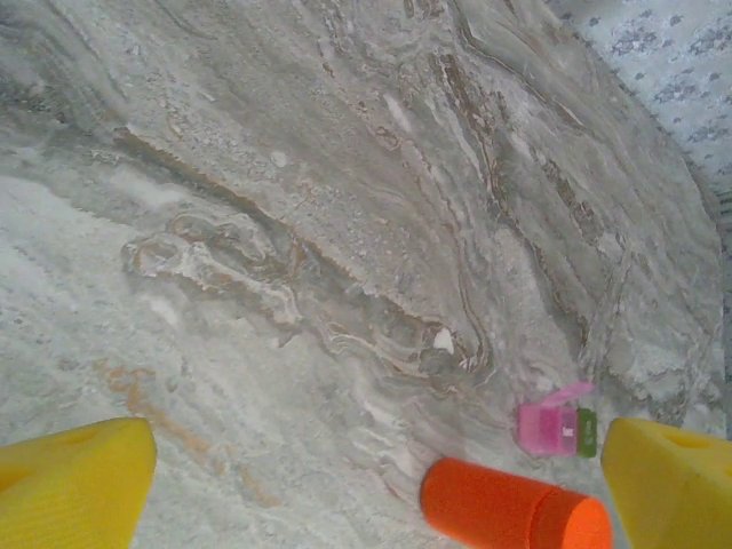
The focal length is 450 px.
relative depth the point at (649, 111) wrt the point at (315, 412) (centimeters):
36.9
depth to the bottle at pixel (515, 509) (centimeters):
25.8
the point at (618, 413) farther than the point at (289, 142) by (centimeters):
19.2
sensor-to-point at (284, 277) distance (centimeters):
27.5
